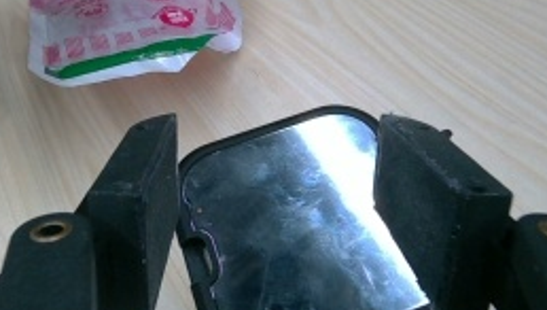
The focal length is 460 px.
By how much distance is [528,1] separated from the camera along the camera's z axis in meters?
0.310

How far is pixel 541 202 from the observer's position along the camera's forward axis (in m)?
0.234

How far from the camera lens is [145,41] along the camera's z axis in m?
0.235

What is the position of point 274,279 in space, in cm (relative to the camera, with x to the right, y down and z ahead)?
(0.0, 3.5, 13.4)

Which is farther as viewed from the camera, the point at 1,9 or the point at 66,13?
the point at 1,9

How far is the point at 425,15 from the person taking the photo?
0.307 metres

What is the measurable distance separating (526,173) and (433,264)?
0.629ft

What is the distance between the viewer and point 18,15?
32.3 cm

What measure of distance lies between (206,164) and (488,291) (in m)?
0.097

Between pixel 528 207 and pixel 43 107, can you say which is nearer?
pixel 528 207

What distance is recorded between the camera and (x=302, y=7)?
1.034 feet

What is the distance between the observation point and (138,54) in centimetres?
22.7

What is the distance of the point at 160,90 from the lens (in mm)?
280

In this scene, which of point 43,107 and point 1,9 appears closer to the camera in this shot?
point 43,107

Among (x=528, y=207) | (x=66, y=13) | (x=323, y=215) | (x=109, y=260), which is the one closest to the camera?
(x=109, y=260)

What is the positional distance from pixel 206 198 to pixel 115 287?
0.242 feet

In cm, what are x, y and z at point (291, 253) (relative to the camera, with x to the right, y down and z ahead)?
(0.5, 2.8, 13.8)

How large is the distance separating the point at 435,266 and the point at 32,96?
0.275 metres

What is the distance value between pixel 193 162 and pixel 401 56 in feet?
0.600

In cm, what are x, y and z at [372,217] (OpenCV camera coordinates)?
(2.9, 1.9, 14.3)

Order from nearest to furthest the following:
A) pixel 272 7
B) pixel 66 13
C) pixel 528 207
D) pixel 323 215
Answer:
pixel 323 215 → pixel 528 207 → pixel 66 13 → pixel 272 7

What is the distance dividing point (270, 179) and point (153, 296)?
7.7 cm

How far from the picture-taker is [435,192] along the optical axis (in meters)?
0.079
